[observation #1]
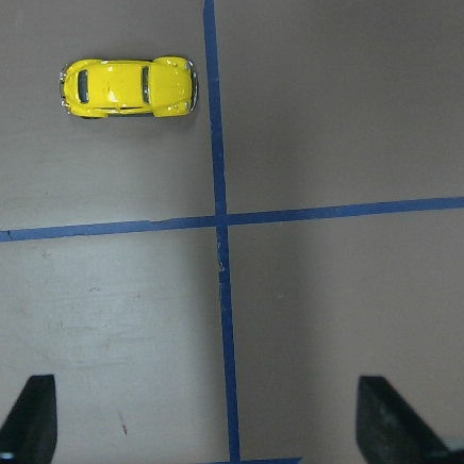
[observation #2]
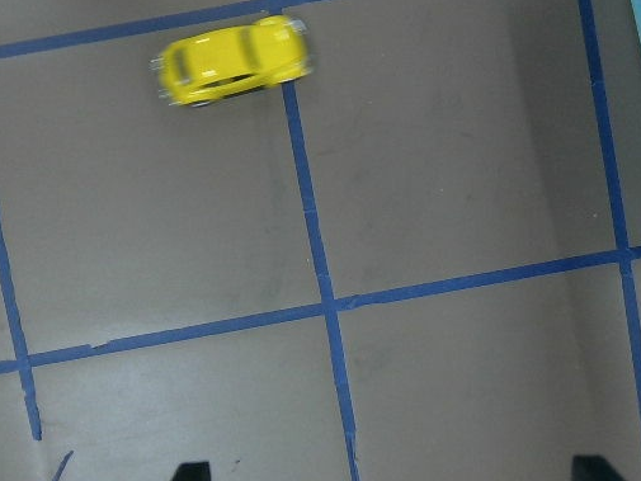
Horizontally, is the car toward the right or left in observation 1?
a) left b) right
a
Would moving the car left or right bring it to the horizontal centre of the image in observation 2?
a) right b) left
a
